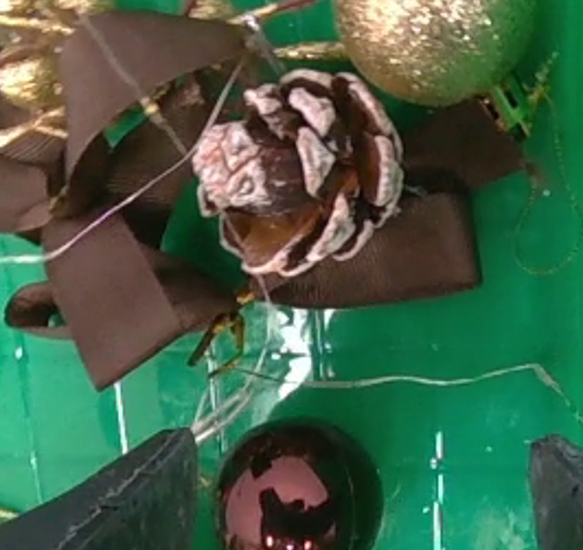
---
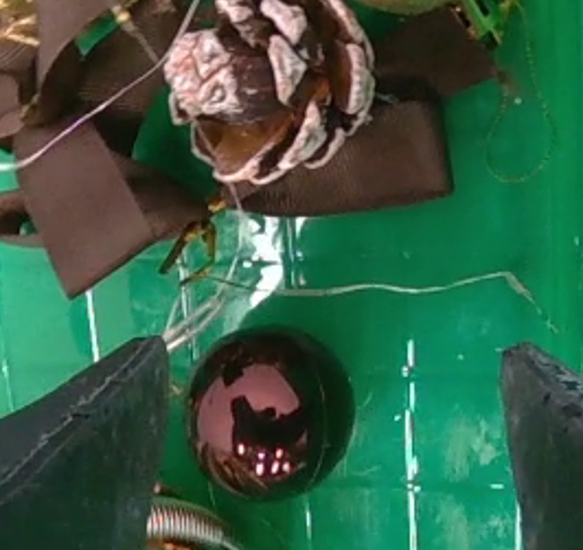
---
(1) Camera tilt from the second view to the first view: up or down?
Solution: up
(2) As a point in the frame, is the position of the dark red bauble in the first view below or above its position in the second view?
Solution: below
